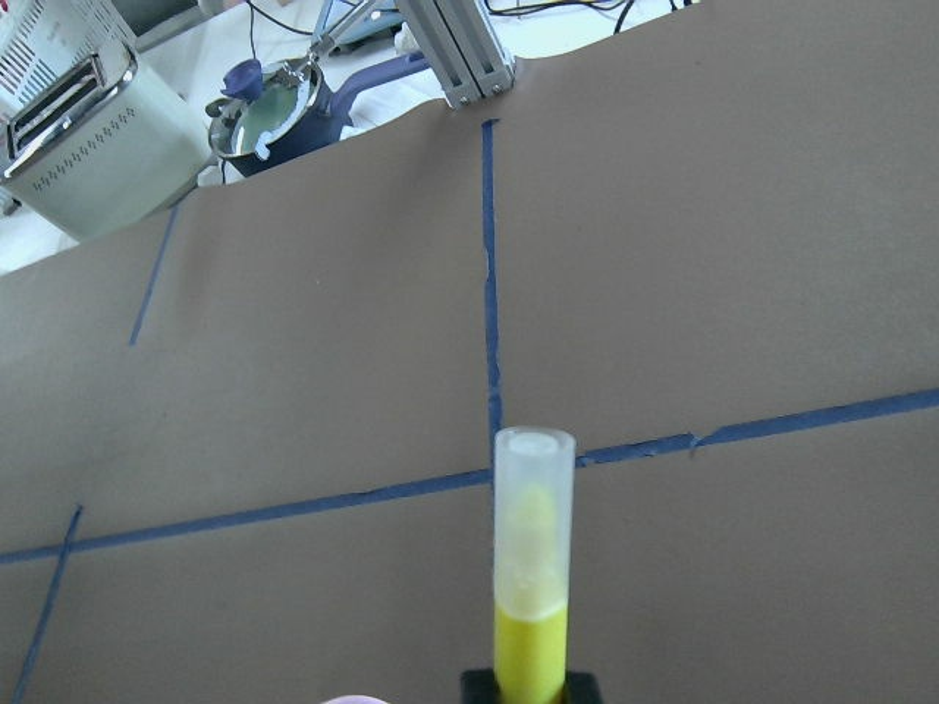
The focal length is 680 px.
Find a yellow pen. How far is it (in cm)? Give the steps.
Location: (533, 455)
Opposite edges: (495, 565), (568, 566)
Span in pixels = √((568 − 495)² + (566 − 565)²) = 73 px
Actual span ≈ 1.4 cm
Depth = focal length × actual span / span in pixels = 680 × 1.4 / 73 = 13.0 cm
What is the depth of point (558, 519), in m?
0.131
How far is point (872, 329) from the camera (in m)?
0.384
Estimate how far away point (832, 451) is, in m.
0.360
